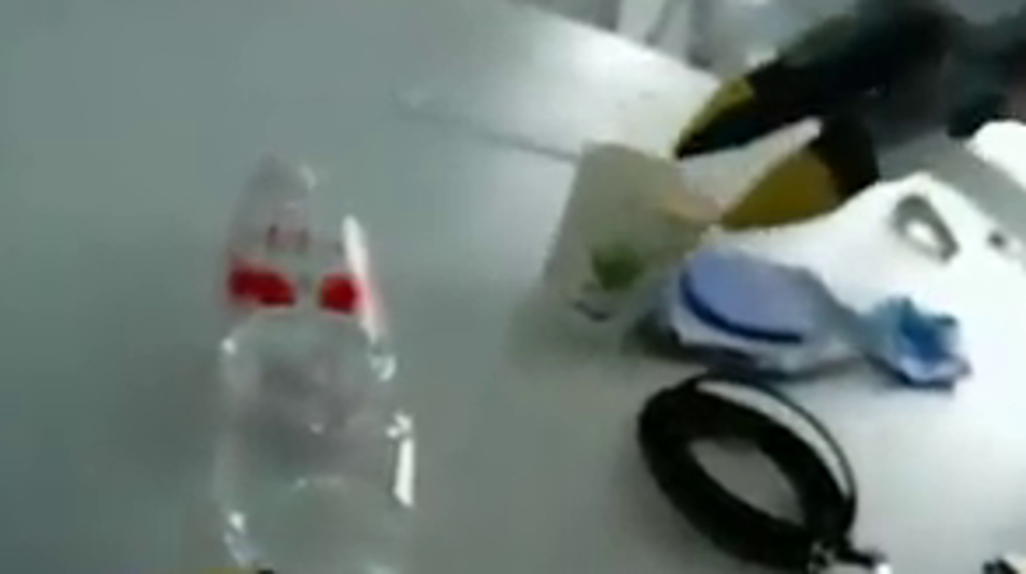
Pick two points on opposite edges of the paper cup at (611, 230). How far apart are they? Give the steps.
True span ≈ 5.7 cm
Endpoints: (571, 196), (664, 275)
Apparent span = √((664 − 571)² + (275 − 196)²) = 122 px
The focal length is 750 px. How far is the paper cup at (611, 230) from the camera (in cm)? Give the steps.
Depth = focal length × true span / apparent span = 750 × 5.7 / 122 = 35.0 cm
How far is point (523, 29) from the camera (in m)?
0.93
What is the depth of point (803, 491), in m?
0.33
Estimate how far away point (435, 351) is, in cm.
29.9
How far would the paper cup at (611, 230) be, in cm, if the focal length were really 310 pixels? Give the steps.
Depth = focal length × true span / apparent span = 310 × 5.7 / 122 = 14.5 cm
